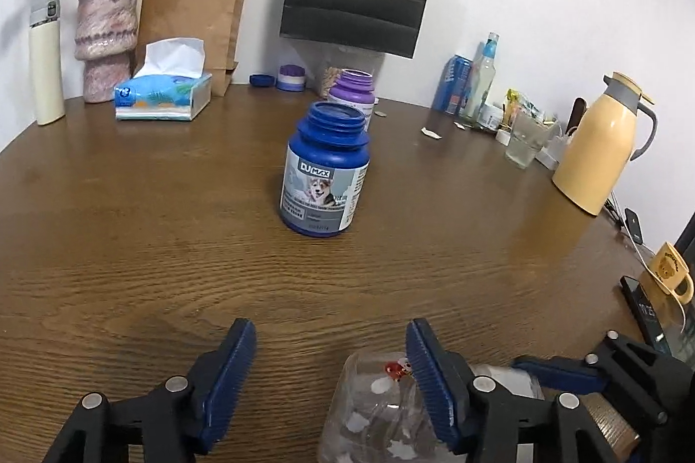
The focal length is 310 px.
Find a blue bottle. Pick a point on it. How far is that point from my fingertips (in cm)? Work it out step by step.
Where the fingertips would meet: pixel (329, 324), depth: about 13.1 cm
Blue bottle: pixel (327, 148), depth: about 20.6 cm
Forward = object depth - fingertip depth = 20.6 - 13.1 = 7.5 cm
Right of the fingertips: about -0.1 cm
Down from the fingertips: about -10.1 cm
Straight-line distance = sqrt(forward^2 + right^2 + down^2) = sqrt(7.5^2 + (-0.1)^2 + (-10.1)^2) = 12.6 cm
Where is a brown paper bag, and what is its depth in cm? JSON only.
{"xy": [191, 1], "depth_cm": 38.0}
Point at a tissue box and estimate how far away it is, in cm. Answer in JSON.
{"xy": [152, 95], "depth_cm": 34.4}
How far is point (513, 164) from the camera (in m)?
0.544
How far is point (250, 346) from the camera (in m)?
0.108
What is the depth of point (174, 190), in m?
0.262
